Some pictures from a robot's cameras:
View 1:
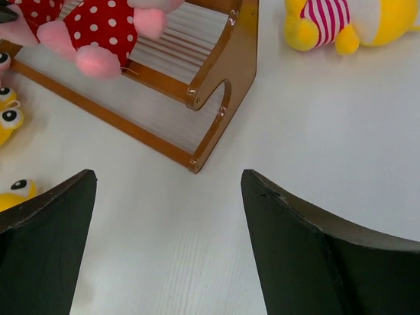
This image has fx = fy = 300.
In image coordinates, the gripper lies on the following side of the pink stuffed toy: right.
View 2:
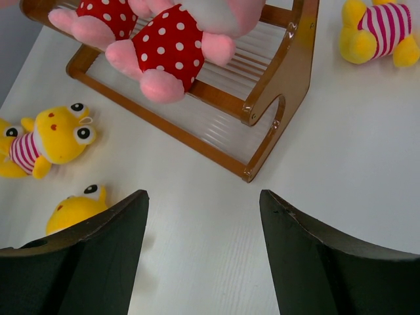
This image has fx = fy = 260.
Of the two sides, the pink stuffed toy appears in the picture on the left.
